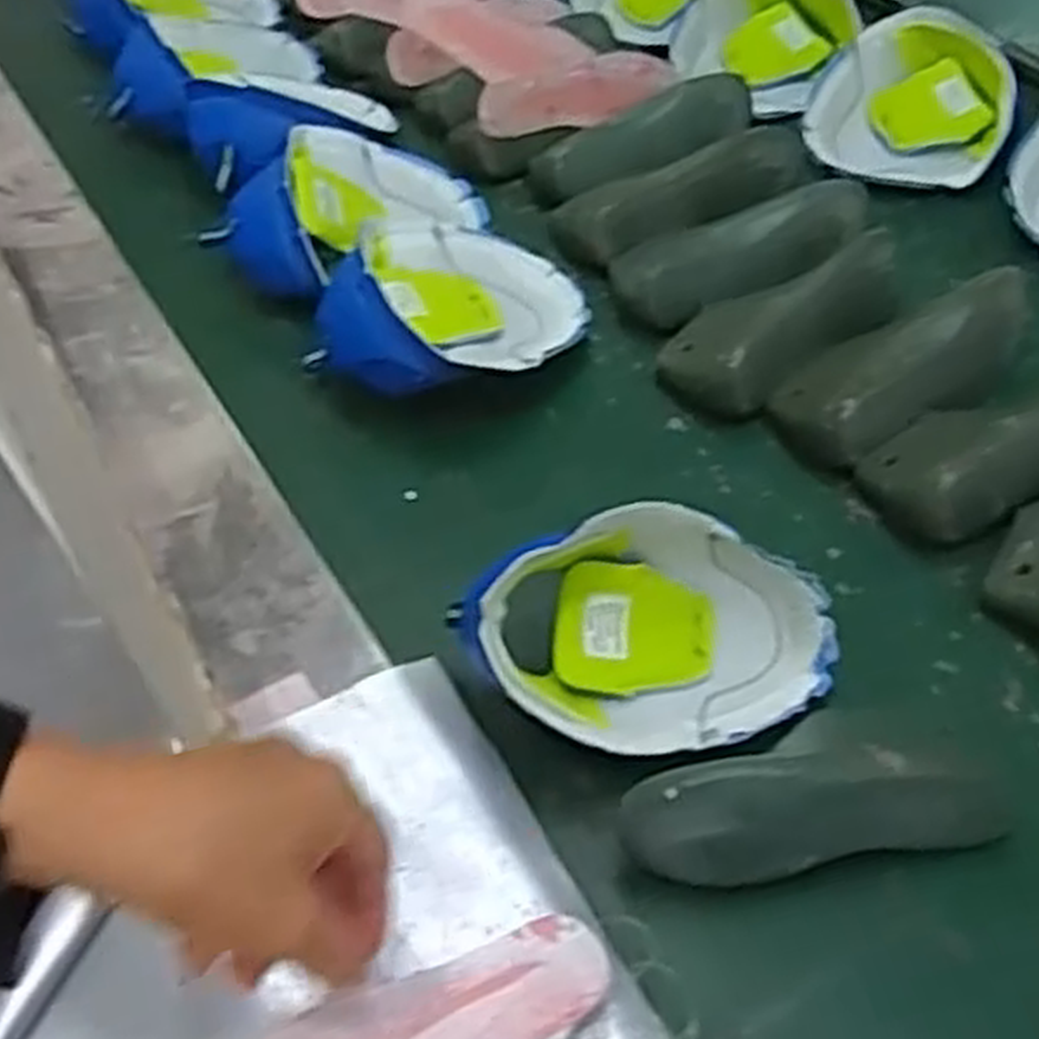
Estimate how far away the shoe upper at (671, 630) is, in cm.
57.4
